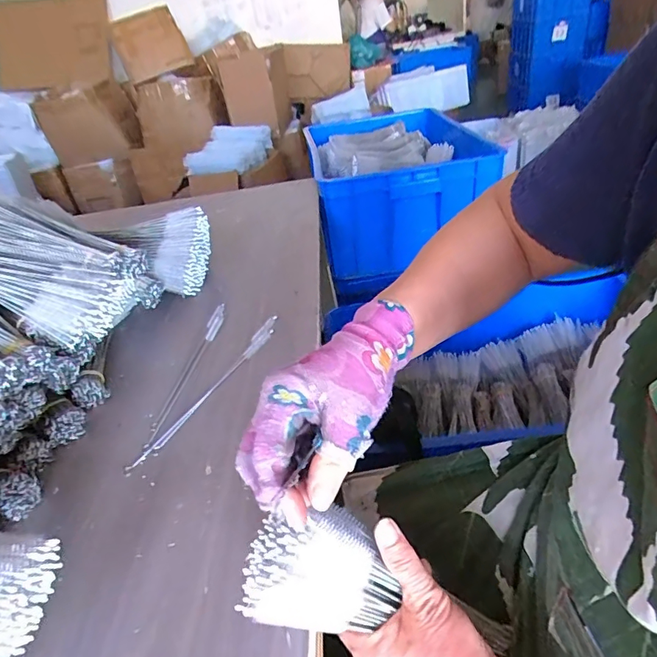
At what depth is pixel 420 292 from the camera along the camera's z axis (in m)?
0.328

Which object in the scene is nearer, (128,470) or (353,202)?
(128,470)

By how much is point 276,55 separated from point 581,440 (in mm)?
2598

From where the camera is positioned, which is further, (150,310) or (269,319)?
(150,310)

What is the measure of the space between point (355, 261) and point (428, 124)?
1.852 feet

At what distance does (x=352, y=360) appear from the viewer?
0.935 feet

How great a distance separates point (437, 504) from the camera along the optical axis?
1.445 ft

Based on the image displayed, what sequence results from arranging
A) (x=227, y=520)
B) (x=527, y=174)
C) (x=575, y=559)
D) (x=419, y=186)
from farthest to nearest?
(x=419, y=186), (x=227, y=520), (x=527, y=174), (x=575, y=559)

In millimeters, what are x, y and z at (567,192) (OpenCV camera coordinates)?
(173, -99, 330)

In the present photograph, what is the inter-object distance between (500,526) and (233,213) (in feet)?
2.711

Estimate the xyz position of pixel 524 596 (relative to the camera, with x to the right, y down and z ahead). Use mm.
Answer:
(150, 205, 348)

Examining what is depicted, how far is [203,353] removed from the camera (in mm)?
571

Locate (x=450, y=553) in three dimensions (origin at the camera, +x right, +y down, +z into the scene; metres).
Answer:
(0.111, 0.203, 0.413)

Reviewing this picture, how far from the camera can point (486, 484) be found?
0.439m

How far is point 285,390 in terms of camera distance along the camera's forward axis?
0.273 m

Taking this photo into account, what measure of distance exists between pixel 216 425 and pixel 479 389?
628 millimetres

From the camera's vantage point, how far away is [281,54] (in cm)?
238.0

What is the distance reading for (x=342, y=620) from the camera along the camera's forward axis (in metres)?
0.275

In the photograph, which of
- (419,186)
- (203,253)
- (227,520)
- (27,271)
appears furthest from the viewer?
(419,186)

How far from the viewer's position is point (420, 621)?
10.74 inches

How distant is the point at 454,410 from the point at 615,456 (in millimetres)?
663

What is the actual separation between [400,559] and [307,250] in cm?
58.9

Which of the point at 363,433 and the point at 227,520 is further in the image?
the point at 227,520
